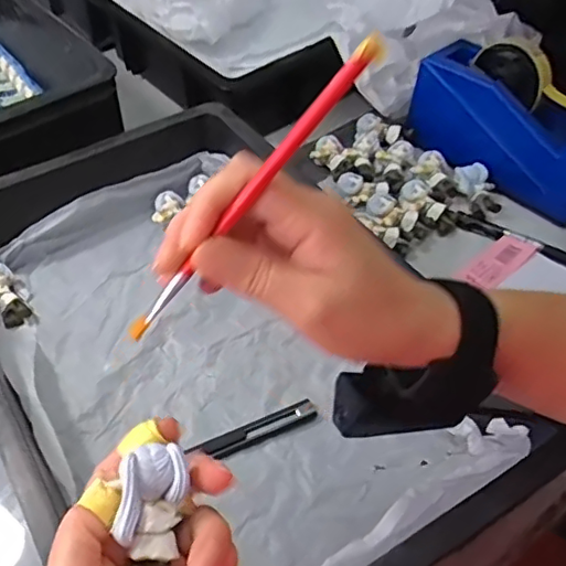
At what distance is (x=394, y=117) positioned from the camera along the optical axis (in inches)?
27.04

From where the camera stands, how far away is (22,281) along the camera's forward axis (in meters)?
0.564

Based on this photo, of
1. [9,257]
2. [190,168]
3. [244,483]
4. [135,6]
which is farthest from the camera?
[135,6]

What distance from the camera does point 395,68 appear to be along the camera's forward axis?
66.3 cm

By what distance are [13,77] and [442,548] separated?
719 millimetres

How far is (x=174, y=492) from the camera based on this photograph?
10.48 inches

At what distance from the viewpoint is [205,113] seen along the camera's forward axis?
0.606 meters

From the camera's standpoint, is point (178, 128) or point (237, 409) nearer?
point (237, 409)

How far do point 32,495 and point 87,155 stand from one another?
33.7 centimetres

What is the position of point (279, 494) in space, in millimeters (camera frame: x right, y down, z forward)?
(-3, 150, 436)

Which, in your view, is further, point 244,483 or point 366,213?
point 366,213

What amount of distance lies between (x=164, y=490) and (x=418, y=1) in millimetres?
548

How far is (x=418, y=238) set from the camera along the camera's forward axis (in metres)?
0.599

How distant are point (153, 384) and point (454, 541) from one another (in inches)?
10.19

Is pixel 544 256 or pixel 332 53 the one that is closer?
pixel 544 256

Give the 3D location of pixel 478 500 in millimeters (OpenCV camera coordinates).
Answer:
(103, 117, 342)

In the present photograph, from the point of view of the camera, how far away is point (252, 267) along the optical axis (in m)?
0.266

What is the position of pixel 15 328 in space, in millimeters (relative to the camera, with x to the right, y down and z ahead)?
(-236, 40, 527)

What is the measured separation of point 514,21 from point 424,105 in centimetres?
10.4

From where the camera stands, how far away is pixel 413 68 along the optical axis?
26.01 inches

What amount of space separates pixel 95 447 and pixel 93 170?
0.897ft

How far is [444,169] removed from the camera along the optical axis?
63.4 cm

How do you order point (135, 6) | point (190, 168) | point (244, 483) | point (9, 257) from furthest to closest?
point (135, 6) > point (190, 168) > point (9, 257) > point (244, 483)
